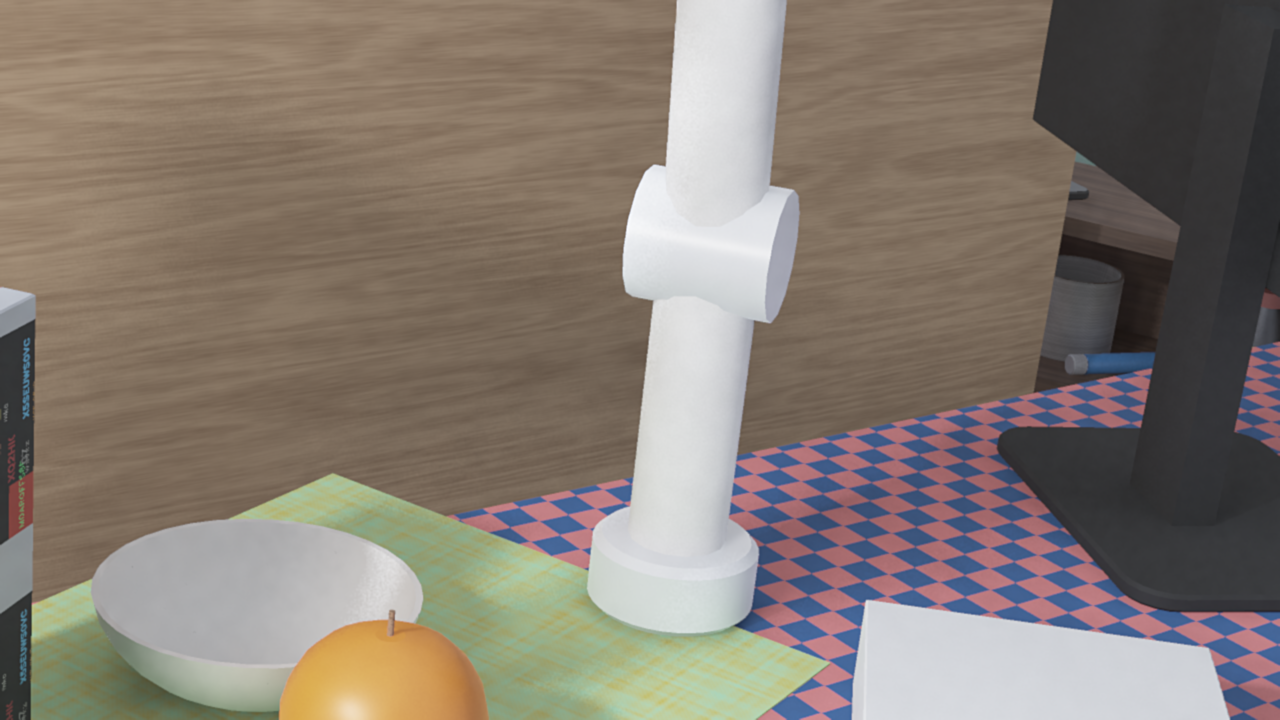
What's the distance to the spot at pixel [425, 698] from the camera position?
32.9 inches
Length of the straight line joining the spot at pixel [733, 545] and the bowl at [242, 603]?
9.0 inches
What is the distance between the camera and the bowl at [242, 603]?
39.6 inches
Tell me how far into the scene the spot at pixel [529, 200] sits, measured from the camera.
60.4 inches
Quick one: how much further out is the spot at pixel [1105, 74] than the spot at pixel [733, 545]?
11.6 inches
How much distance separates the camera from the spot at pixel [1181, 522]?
47.3 inches
